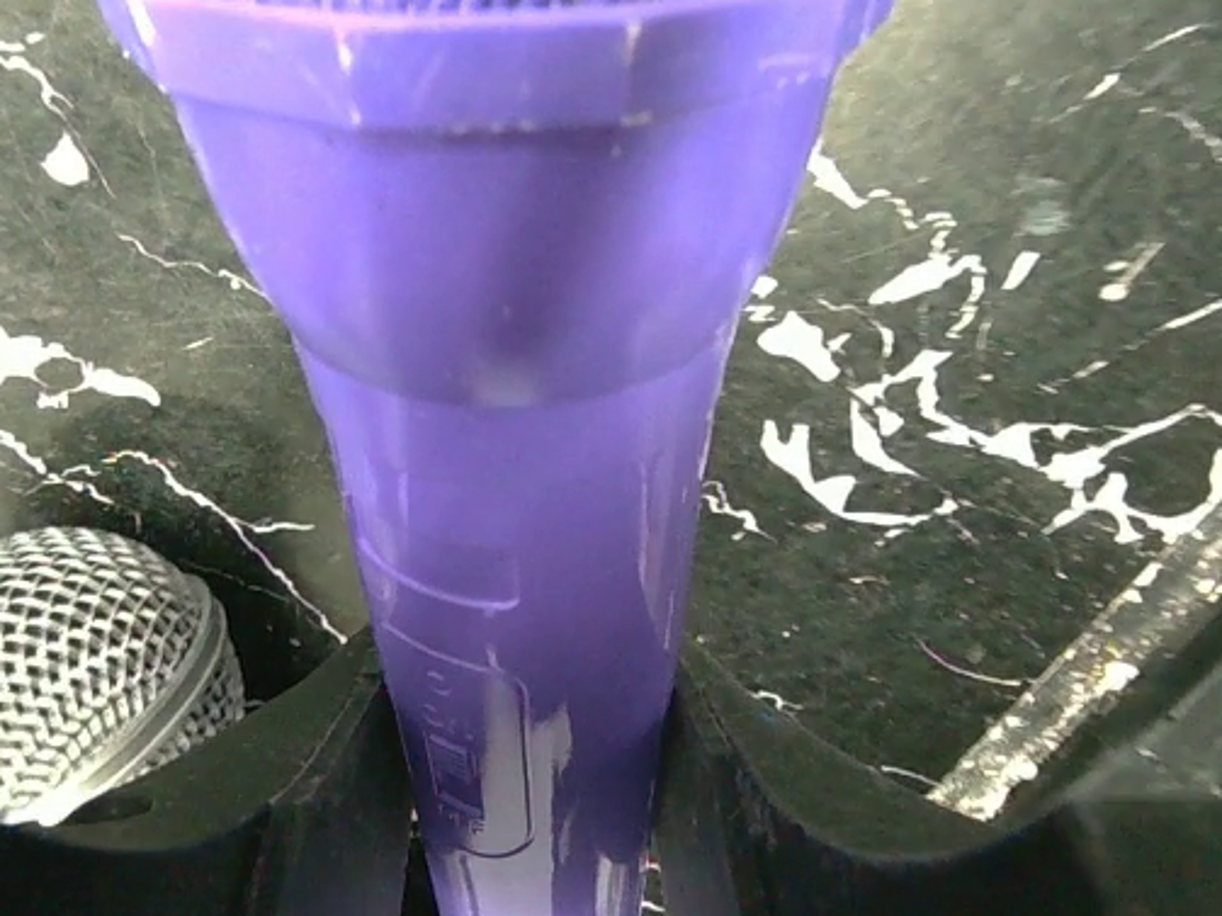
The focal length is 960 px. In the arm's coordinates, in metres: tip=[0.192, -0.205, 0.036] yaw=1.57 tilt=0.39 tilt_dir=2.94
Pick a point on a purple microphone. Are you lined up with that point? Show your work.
Purple microphone: pixel (501, 159)
Where the gripper would land: (533, 636)
Offset right in the image: about -0.006 m
Offset up in the image: about 0.079 m
Image right, in the arm's axes = (cos(yaw), sin(yaw)) = (cos(1.57), sin(1.57)) = (0.001, 1.000)
Image up, in the arm's axes = (-sin(yaw), cos(yaw)) = (-1.000, 0.001)
Move = offset right * image right + offset up * image up = -0.006 * (0.001, 1.000) + 0.079 * (-1.000, 0.001) = (-0.079, -0.006) m
Goal = tip + move = (0.192, -0.205) + (-0.079, -0.006) = (0.113, -0.211) m
Distance to move = sqrt((-0.079)^2 + (-0.006)^2) = 0.079 m
Lined up (within 0.02 m)? 0.079 >= 0.02, so no
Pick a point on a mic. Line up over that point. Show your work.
Mic: pixel (59, 664)
Where the gripper would land: (533, 636)
Offset right in the image: about -0.064 m
Offset up in the image: about 0.009 m, after correcting for the viewing angle (in raw pixels, the point is below the landing spot)
Image right, in the arm's axes = (cos(yaw), sin(yaw)) = (cos(1.57), sin(1.57)) = (0.001, 1.000)
Image up, in the arm's axes = (-sin(yaw), cos(yaw)) = (-1.000, 0.001)
Move = offset right * image right + offset up * image up = -0.064 * (0.001, 1.000) + 0.009 * (-1.000, 0.001) = (-0.009, -0.064) m
Goal = tip + move = (0.192, -0.205) + (-0.009, -0.064) = (0.183, -0.269) m
Distance to move = sqrt((-0.009)^2 + (-0.064)^2) = 0.065 m
Lined up already (within 0.02 m)? 0.065 >= 0.02, so no
